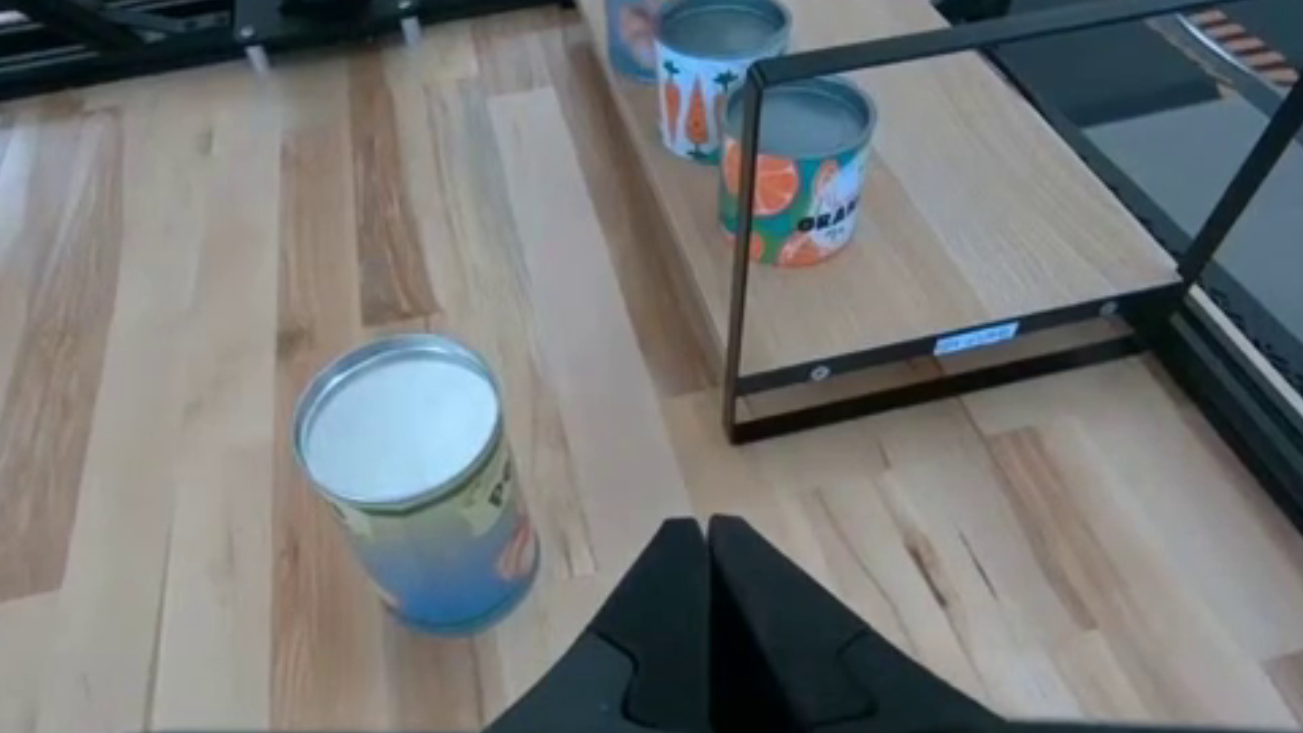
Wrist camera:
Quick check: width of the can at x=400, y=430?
~5.7 cm

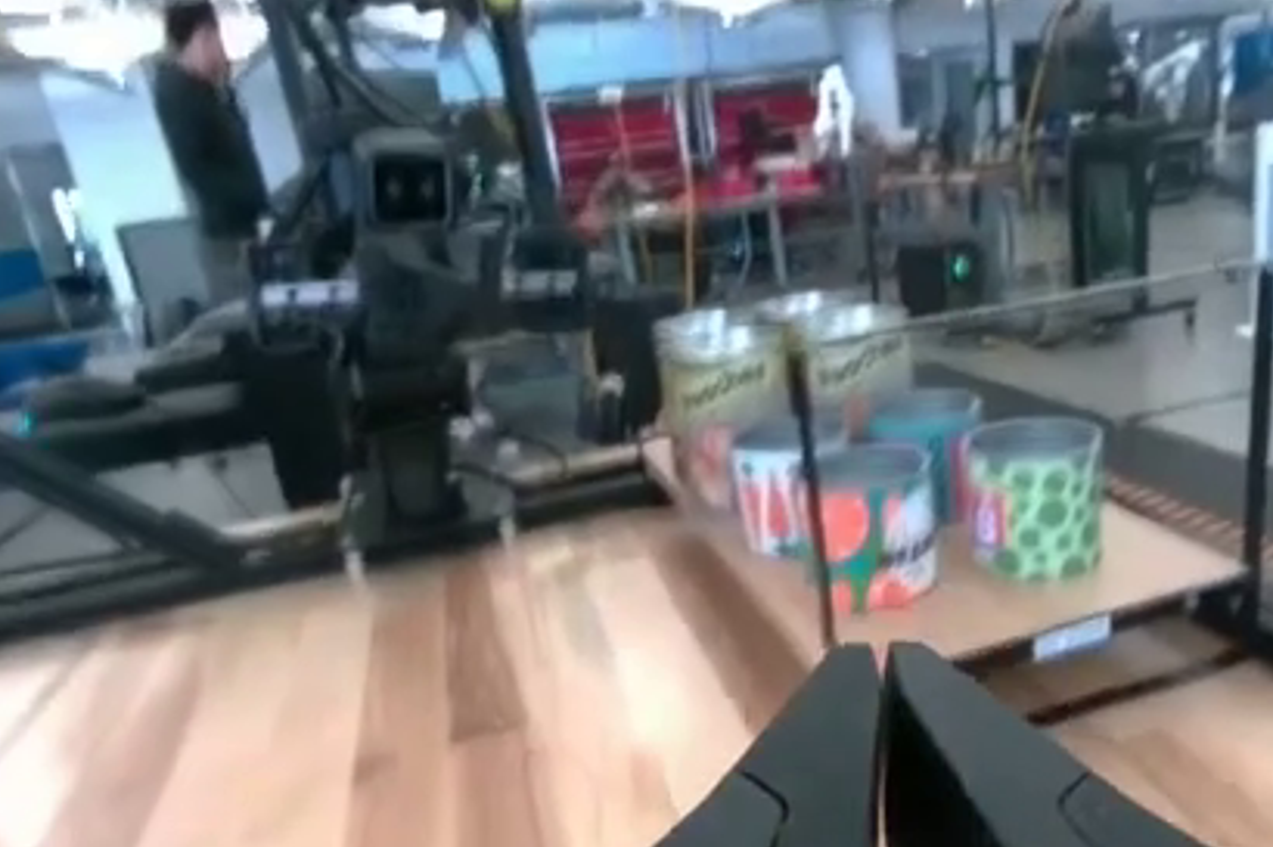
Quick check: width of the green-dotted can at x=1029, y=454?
~5.8 cm

